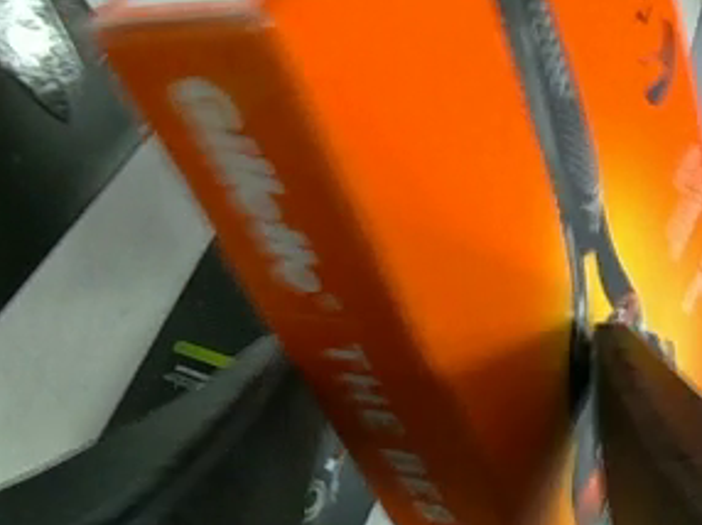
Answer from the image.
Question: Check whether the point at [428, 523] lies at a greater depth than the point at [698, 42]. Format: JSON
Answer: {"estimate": false}

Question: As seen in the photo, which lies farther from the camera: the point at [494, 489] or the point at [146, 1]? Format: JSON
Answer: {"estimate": "point at [494, 489]"}

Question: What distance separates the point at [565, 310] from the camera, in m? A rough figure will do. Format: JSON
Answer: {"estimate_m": 0.14}

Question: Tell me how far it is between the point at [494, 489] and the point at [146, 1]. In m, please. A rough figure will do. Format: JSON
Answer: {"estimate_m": 0.07}

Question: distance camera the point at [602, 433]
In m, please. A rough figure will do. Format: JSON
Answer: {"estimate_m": 0.14}

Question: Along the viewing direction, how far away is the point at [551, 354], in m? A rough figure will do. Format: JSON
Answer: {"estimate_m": 0.13}

